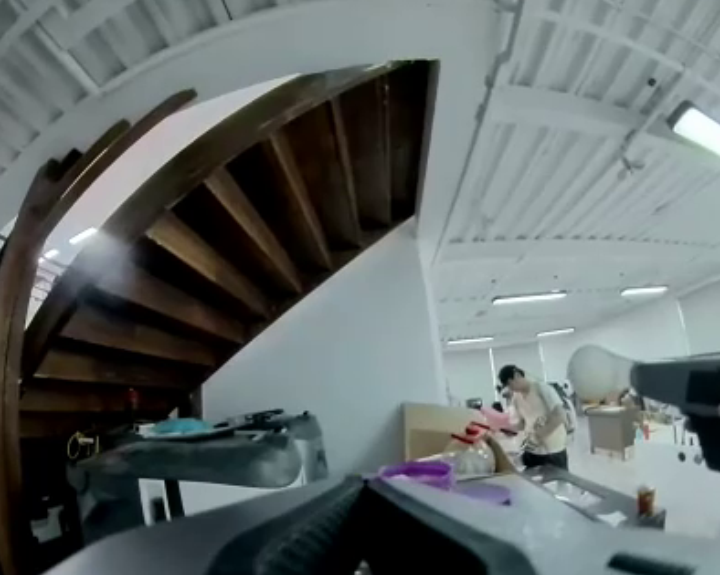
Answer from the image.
- What's the z-distance of the point at (534,490) from the camera? Tell me briefly.
- About 0.56 m from the camera.
- I need the depth offset of the point at (592,241) relative to the point at (421,329), please. Tell me briefly.
- Around 0.84 m, I think.
- The point at (589,258): less than 2 m from camera? (Y/N)
- N
- Which one is farther, camera-wise: the point at (209,371) or the point at (545,294)? Answer in a sentence.
- It would be the point at (545,294).
- I'm wondering how far the point at (592,241) is from the point at (209,371). Answer in a sentence.
- That's roughly 4.17 m.
- Find the distance between the point at (384,126) and the camera. Tell me briefly.
- 1.27 m or so.
